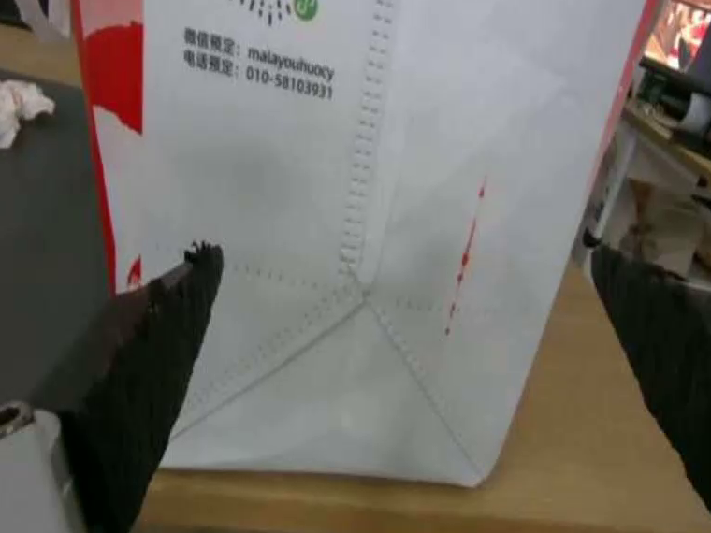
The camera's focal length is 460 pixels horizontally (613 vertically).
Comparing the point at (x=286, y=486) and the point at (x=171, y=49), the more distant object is the point at (x=286, y=486).
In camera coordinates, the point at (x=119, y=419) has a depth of 0.083 meters.
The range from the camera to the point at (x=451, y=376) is 0.230 meters.
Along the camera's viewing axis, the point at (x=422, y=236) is 0.203 meters out.
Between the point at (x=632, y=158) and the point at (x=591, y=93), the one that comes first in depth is the point at (x=591, y=93).
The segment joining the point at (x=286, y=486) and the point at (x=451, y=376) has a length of 0.099 meters.
